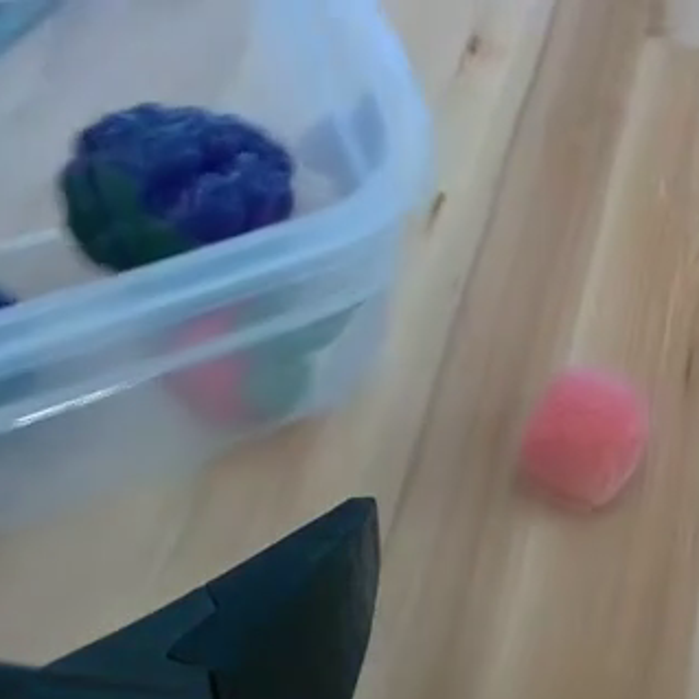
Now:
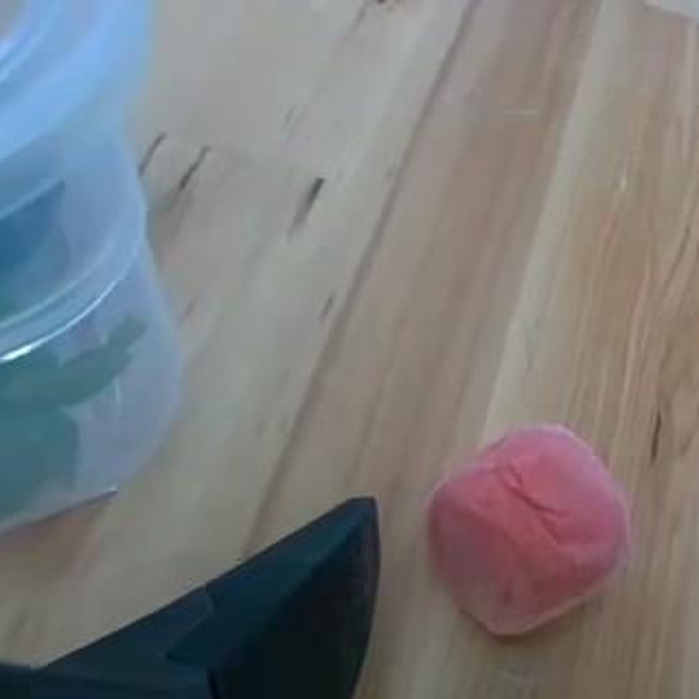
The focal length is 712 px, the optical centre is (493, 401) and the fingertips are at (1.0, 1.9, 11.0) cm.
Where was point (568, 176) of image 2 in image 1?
[621, 183]
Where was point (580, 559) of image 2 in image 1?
[624, 461]
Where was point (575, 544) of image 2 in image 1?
[621, 452]
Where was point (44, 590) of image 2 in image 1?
[291, 476]
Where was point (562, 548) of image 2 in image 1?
[612, 455]
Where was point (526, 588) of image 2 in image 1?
[587, 481]
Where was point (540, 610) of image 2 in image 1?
[596, 495]
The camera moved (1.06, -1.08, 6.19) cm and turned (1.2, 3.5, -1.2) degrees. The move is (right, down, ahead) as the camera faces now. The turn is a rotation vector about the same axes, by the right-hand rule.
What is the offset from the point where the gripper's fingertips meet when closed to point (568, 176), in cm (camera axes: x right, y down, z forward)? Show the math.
Match in image 1: (621, 183)
Lens distortion: small
With the camera's turn undone = (621, 183) rotated by (-1.2, -3.5, 1.2) degrees = (580, 203)
Disparity in y = 203 - 176 = 27 px
Pixels from centre = 203 - 401 = -198 px
Depth = (focal length × move down - pixels from centre × move ahead) / disparity = (712 × (-1.08) - (-198) × 6.19) / 27 = (-768.96 - (-1225.62)) / 27 = 456.66 / 27 = 16.9 cm
Right of the camera = (x - centre x) × depth / focal length = (568 - 493) × 16.9 / 712 = 1.8 cm
Down from the camera = (y - centre y) × depth / focal length = (176 - 401) × 16.9 / 712 = -5.3 cm
Offset = (right, down, depth) - fingertips = (1.8, -5.3, 16.9) - (1.0, 1.9, 11.0) = (0.8, -7.2, 5.9) cm
Between the fingers? no
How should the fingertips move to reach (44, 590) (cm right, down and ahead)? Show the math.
Match in image 1: (291, 476)
Lens distortion: small
With the camera's turn undone = (291, 476) rotated by (-1.2, -3.5, 1.2) degrees = (241, 488)
Disparity in x = 241 - 44 = 197 px
Pixels from centre = 241 - 493 = -252 px
Depth = (focal length × move right - pixels from centre × move ahead) / disparity = (712 × 1.06 - (-252) × 6.19) / 197 = (754.72 - (-1559.88)) / 197 = 2314.6 / 197 = 11.7 cm
Right of the camera = (x - centre x) × depth / focal length = (44 - 493) × 11.7 / 712 = -7.4 cm
Down from the camera = (y - centre y) × depth / focal length = (590 - 401) × 11.7 / 712 = 3.1 cm
Offset = (right, down, depth) - fingertips = (-7.4, 3.1, 11.7) - (1.0, 1.9, 11.0) = (-8.4, 1.2, 0.7) cm
Between the fingers? no
